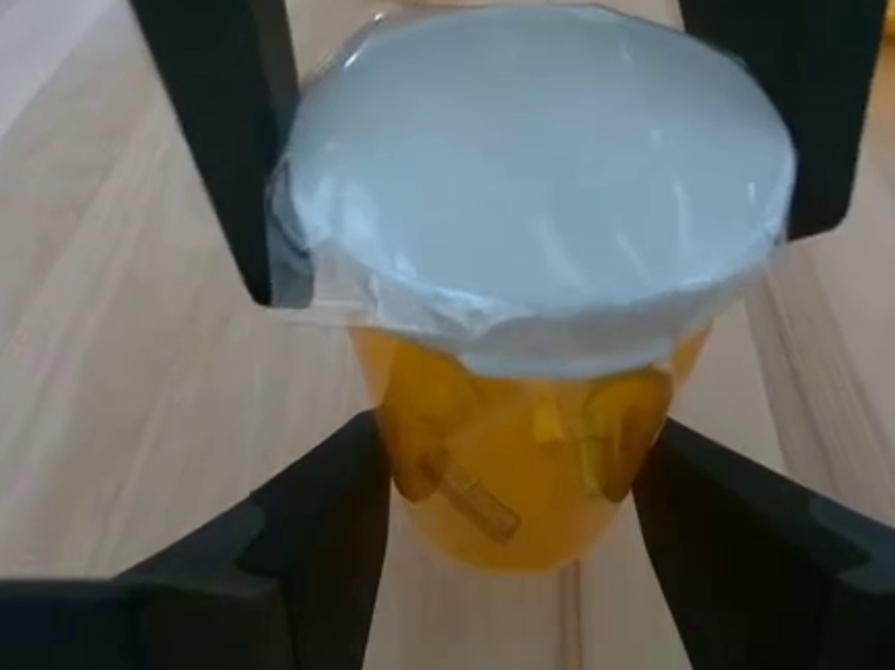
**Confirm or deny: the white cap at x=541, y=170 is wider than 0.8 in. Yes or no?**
Yes

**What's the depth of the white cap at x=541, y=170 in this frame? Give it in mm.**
The camera is 58 mm from the white cap at x=541, y=170.

